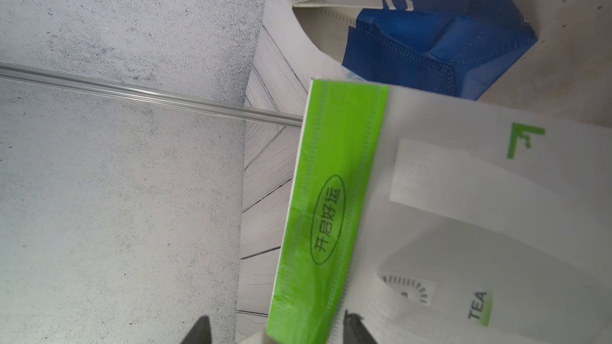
The bag at (x=419, y=23) lies roughly 28.2 cm from the fingertips.
